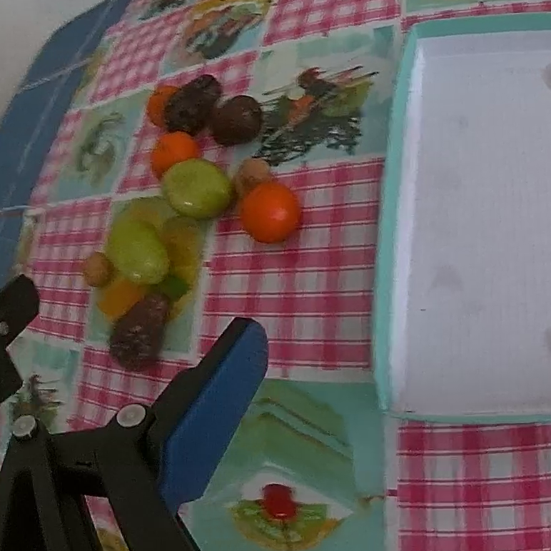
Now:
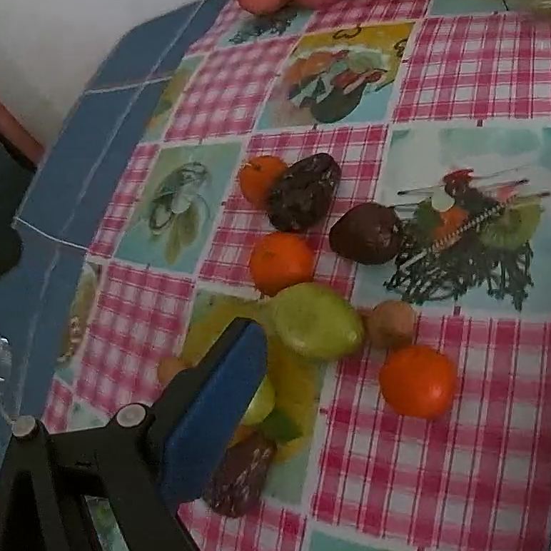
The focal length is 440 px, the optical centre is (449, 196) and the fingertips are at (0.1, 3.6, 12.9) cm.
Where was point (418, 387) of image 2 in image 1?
[266, 212]
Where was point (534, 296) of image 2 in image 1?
[362, 143]
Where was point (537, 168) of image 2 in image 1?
[369, 56]
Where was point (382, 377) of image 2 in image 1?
[242, 211]
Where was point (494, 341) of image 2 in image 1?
[333, 181]
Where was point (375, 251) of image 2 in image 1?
[240, 129]
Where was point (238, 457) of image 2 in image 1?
[137, 310]
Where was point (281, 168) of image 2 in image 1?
[175, 90]
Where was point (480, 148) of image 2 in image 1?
[325, 51]
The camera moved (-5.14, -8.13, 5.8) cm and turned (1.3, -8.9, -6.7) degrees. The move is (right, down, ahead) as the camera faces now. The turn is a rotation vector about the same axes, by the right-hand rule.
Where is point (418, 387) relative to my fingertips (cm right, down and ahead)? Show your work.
In image 1: (266, 212)
Lens distortion: too large to triangulate
Estimated depth ≈ 18.1 cm
Right of the camera ≈ -1.4 cm
Down from the camera ≈ 8.4 cm
Offset = (right, down, depth) − fingertips = (-1.4, 8.4, 18.1) − (0.1, 3.6, 12.9) = (-1.5, 4.8, 5.2) cm
Would closing now pinch that exact spot? no
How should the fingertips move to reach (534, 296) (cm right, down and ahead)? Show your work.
In image 1: (362, 143)
Lens distortion: small
With the camera's turn undone = (362, 143) rotated by (-1.3, 8.9, 6.7) degrees = (437, 148)
Shift in y = 148 − 296 = -148 px
Pixels from centre = 148 − 196 = -48 px
Depth = (focal length × move down − pixels from centre × move ahead) ÷ shift = (440 × (-8.13) − (-48) × 5.8) ÷ (-148) = (-3577.2 − (-278.4)) ÷ (-148) = -3298.8 ÷ (-148) = 22.3 cm
Right of the camera ≈ 4.4 cm
Down from the camera ≈ 5.2 cm
Offset = (right, down, depth) − fingertips = (4.4, 5.2, 22.3) − (0.1, 3.6, 12.9) = (4.3, 1.6, 9.4) cm
Would closing now pinch that exact spot? no
